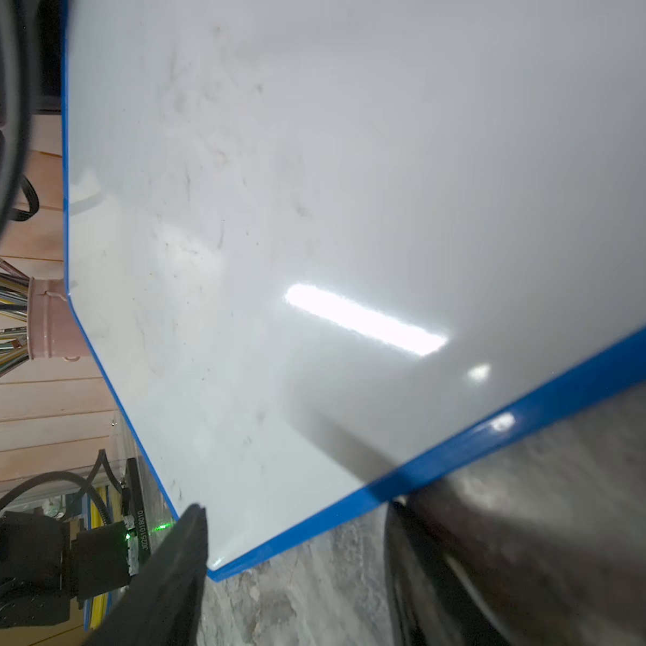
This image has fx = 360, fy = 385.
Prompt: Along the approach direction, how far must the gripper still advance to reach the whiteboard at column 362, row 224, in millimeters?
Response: about 17 mm

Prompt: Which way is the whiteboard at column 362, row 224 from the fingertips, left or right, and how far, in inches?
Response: 0.5 in right

